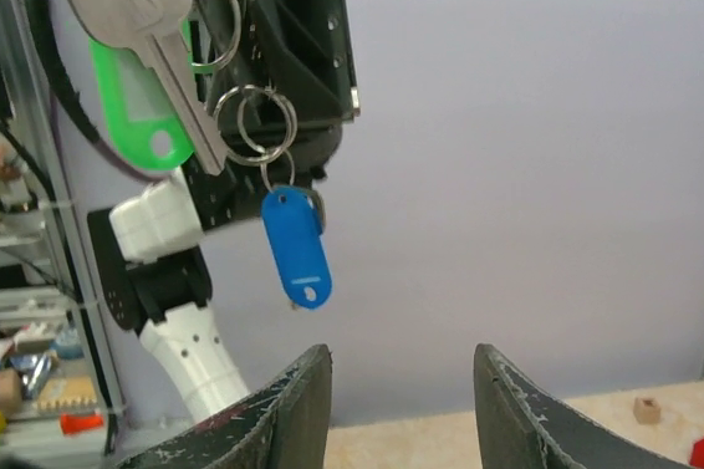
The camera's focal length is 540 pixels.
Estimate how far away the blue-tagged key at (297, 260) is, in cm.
21.0
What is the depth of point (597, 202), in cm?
82.0
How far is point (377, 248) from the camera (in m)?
0.784
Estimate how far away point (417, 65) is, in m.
0.693
